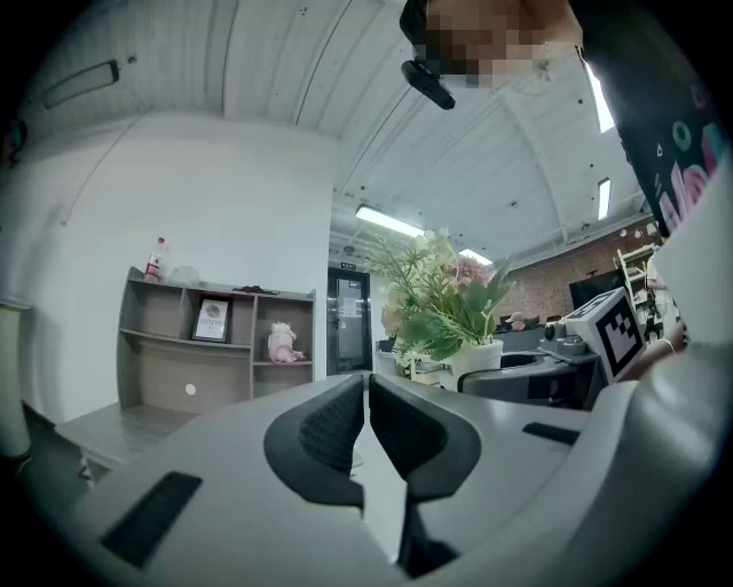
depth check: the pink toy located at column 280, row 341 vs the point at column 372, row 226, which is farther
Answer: The point at column 372, row 226.
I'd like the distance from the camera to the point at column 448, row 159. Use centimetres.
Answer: 155.0 cm.
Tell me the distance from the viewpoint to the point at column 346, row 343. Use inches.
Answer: 134.4 in.
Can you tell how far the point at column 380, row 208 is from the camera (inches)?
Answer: 91.7 in.
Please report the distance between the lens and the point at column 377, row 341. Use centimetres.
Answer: 360.9 cm.
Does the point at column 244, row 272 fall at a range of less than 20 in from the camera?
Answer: No.
